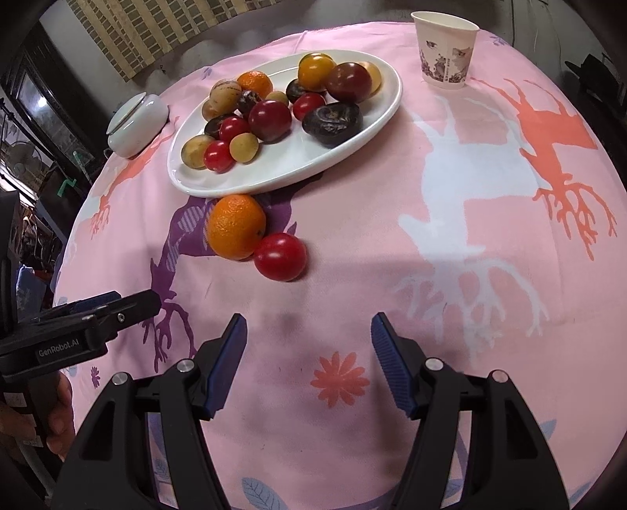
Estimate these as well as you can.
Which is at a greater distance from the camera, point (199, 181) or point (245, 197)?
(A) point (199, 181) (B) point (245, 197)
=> (A) point (199, 181)
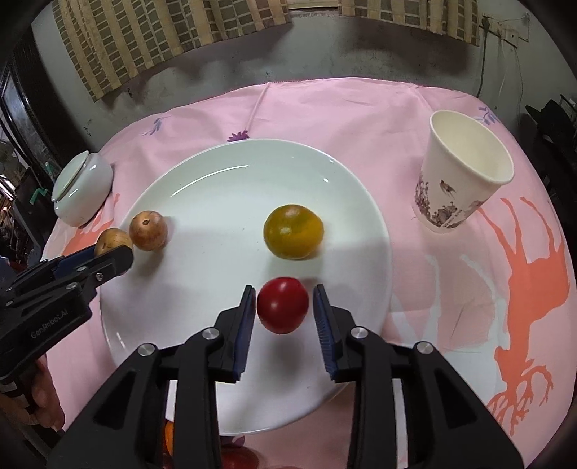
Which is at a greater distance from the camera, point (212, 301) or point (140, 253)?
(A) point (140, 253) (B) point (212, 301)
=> (A) point (140, 253)
